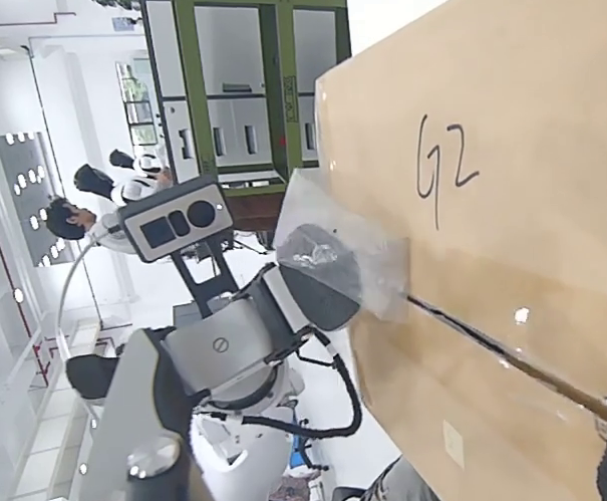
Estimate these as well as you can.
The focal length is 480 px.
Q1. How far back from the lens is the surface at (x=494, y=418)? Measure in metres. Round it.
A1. 0.17m

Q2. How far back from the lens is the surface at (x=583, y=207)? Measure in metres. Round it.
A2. 0.11m

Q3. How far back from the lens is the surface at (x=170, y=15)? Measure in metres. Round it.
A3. 1.81m

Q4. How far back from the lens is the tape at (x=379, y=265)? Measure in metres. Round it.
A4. 0.24m

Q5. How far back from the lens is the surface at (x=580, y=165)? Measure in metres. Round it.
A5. 0.11m

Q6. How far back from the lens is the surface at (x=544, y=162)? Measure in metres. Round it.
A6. 0.12m

